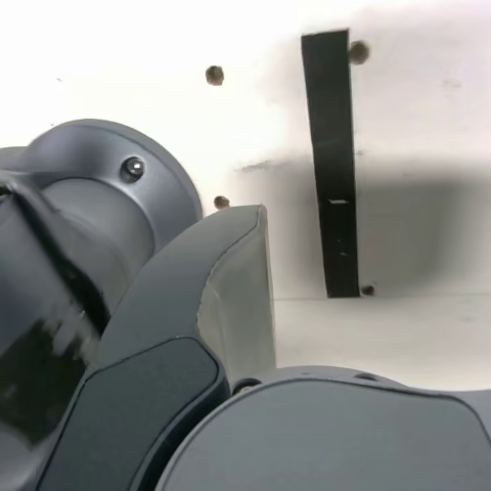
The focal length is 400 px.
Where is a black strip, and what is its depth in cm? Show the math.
Pixel: (331, 164)
Edges: (314, 165), (354, 163)
Apparent size = sqrt((354 - 314)^2 + (165 - 163)^2) = 40 px
Actual size: about 2.0 cm
Depth = focal length * actual size / apparent size = 400 * 2.0 / 40 = 20.0 cm
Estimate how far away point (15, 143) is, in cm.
21.4
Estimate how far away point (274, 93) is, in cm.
18.3
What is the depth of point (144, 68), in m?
0.18
